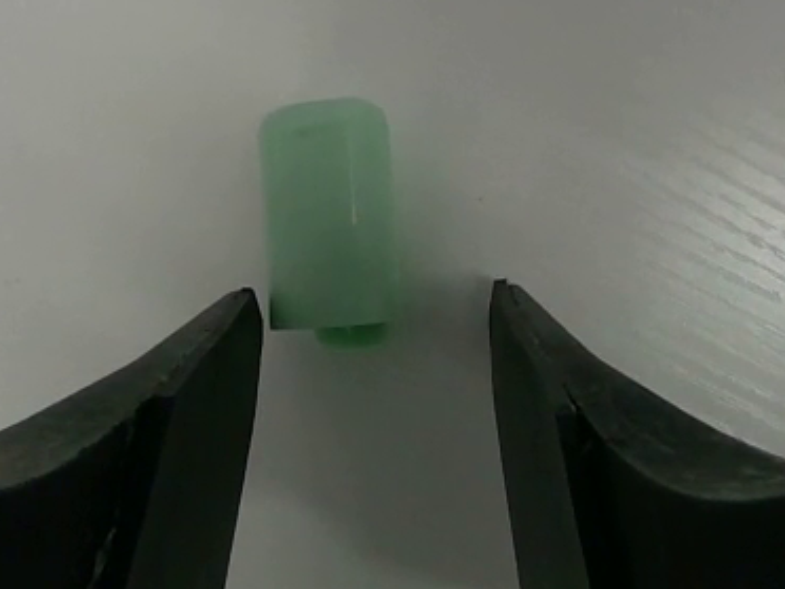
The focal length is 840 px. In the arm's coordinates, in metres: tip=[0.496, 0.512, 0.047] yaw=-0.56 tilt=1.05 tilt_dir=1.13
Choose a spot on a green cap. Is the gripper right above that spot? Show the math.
Green cap: pixel (332, 212)
Spot straight below the gripper: (373, 306)
Offset right in the picture ~ -0.003 m
Offset up in the picture ~ 0.015 m
Picture right, in the arm's axes = (cos(yaw), sin(yaw)) = (cos(-0.56), sin(-0.56)) = (0.847, -0.531)
Picture up, in the arm's axes = (-sin(yaw), cos(yaw)) = (0.531, 0.847)
Move = offset right * picture right + offset up * picture up = -0.003 * (0.847, -0.531) + 0.015 * (0.531, 0.847) = (0.005, 0.014) m
Goal = tip + move = (0.496, 0.512) + (0.005, 0.014) = (0.501, 0.526) m
Distance to move = sqrt(0.005**2 + 0.014**2) = 0.015 m
Lined up (within 0.02 m)? 0.015 < 0.02, so yes
